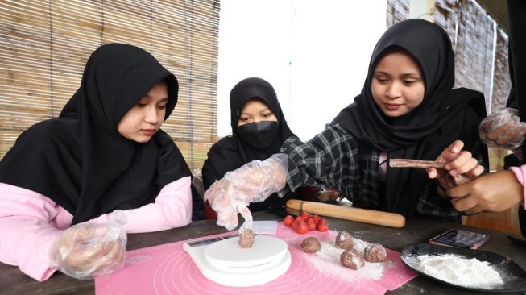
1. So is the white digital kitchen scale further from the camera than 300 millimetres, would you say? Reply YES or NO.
YES.
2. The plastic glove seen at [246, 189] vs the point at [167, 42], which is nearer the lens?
The plastic glove seen at [246, 189].
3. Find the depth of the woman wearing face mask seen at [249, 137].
1558 millimetres.
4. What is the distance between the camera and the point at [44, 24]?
1487 millimetres.
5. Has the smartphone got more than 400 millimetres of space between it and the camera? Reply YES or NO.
YES.
